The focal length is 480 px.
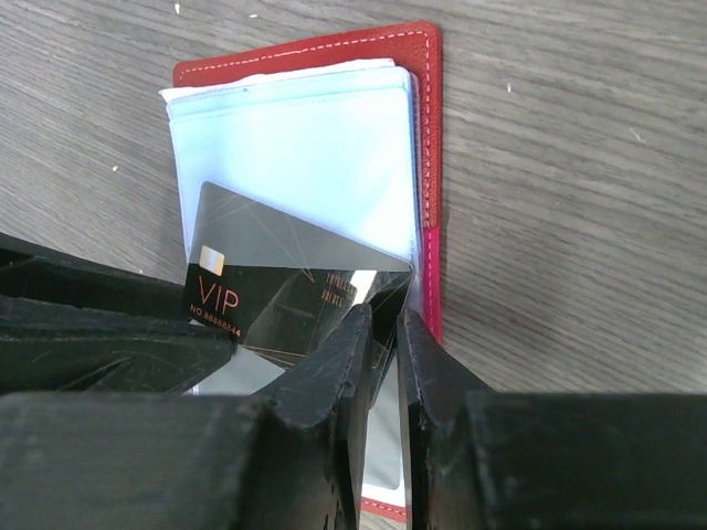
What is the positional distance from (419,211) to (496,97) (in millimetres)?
38

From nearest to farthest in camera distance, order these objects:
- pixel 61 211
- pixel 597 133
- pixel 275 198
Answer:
1. pixel 597 133
2. pixel 275 198
3. pixel 61 211

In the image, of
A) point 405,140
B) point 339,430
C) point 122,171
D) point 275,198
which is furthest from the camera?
point 122,171

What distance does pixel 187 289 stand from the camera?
188mm

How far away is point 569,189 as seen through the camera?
0.123 meters

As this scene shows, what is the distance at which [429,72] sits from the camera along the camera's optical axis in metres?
0.135

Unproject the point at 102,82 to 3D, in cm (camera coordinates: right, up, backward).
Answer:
(-10.5, 7.7, -20.9)

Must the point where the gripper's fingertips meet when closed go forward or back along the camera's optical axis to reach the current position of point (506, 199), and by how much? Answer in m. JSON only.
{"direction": "back", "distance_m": 0.018}

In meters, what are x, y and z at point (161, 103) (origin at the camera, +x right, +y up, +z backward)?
(-0.075, 0.063, -0.193)

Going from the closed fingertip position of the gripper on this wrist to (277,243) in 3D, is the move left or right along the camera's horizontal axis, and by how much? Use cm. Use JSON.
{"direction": "left", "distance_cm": 3.5}

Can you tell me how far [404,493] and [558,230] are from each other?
99 millimetres

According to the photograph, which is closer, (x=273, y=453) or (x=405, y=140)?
(x=273, y=453)

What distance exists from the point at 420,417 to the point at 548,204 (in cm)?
8.2

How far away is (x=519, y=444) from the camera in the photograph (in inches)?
1.24

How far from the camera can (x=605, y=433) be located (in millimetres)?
31

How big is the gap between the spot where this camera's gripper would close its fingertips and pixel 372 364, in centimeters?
1.5

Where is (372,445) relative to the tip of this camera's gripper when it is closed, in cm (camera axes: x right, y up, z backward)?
(-0.3, -4.4, -1.2)

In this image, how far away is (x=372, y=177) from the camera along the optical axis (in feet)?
0.478

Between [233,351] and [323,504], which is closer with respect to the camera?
[323,504]

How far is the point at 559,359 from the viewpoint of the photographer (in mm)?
131

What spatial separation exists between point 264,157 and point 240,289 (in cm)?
4.8

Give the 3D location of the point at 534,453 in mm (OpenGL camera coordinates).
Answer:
(12, -13, -31)

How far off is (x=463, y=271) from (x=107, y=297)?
0.403ft

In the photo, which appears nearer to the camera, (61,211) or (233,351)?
(233,351)

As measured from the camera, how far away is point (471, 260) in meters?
0.140

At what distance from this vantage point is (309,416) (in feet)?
0.226

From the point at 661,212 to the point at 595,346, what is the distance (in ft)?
0.128
